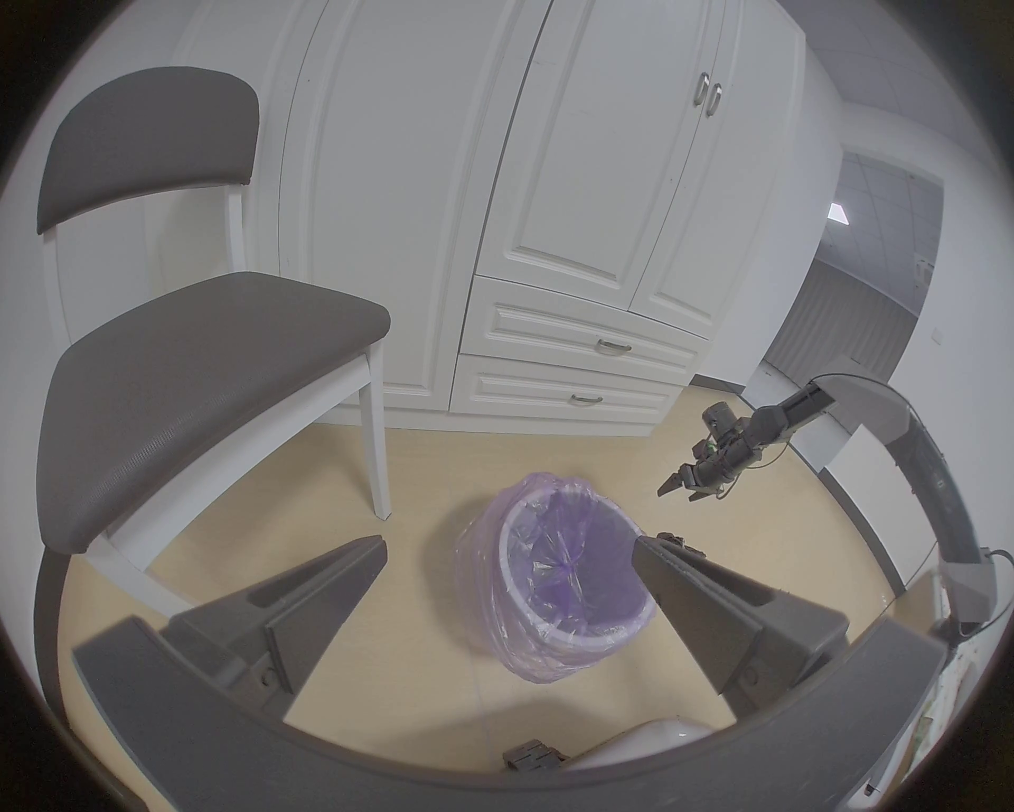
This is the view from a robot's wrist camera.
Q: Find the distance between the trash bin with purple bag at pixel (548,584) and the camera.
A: 14.6 in
